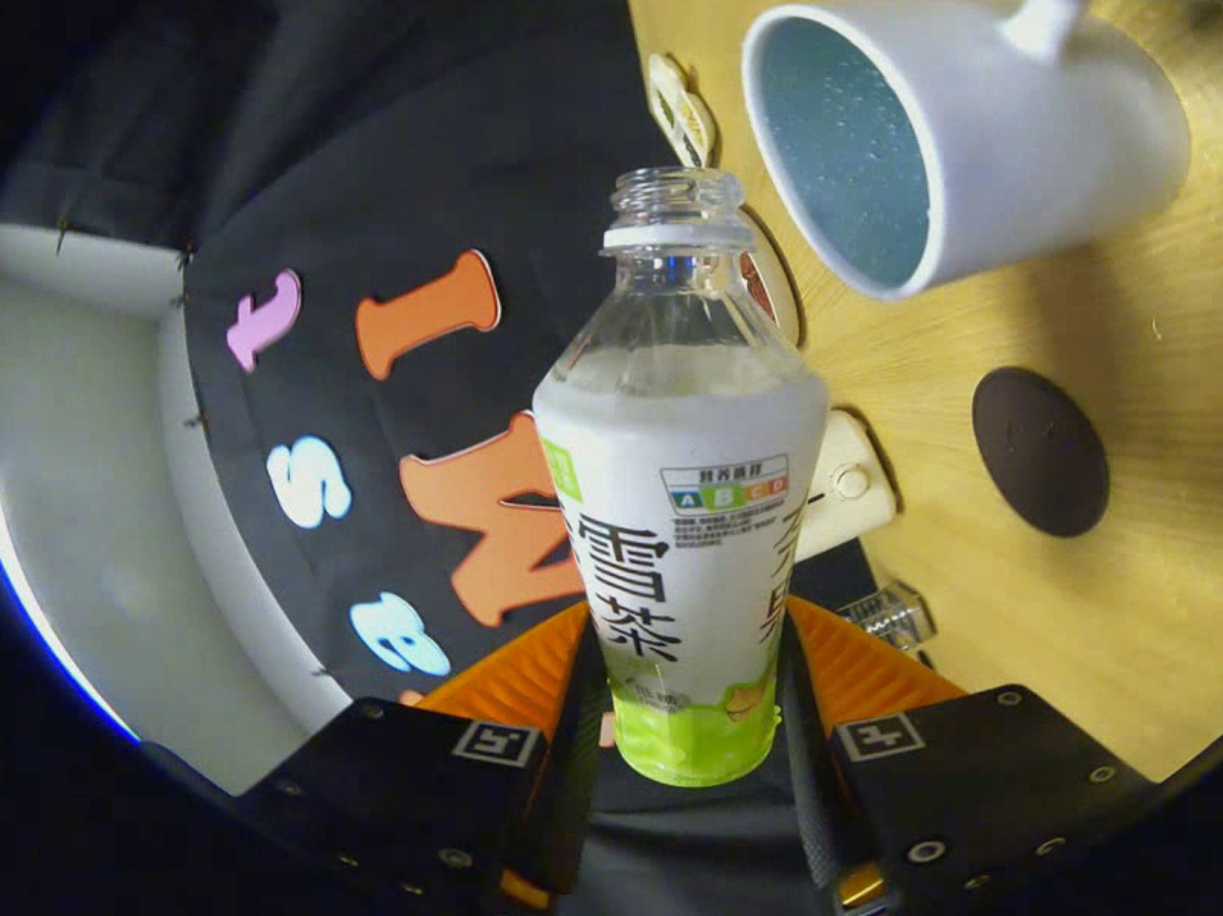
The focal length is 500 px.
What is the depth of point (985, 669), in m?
0.315
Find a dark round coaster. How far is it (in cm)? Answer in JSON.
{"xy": [1037, 441], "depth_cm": 18.0}
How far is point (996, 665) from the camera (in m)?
0.286
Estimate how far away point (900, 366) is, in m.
0.305
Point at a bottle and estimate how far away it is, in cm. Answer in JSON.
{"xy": [679, 398], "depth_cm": 7.8}
